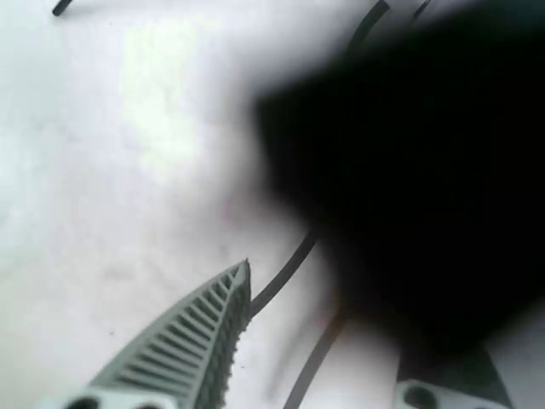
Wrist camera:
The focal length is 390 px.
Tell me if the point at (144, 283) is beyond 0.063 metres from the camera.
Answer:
Yep.
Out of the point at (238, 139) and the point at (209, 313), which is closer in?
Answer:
The point at (209, 313).
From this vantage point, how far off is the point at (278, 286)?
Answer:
Approx. 0.137 metres.
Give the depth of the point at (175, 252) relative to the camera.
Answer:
Approx. 0.140 metres.
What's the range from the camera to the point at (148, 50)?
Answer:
Approx. 0.138 metres.
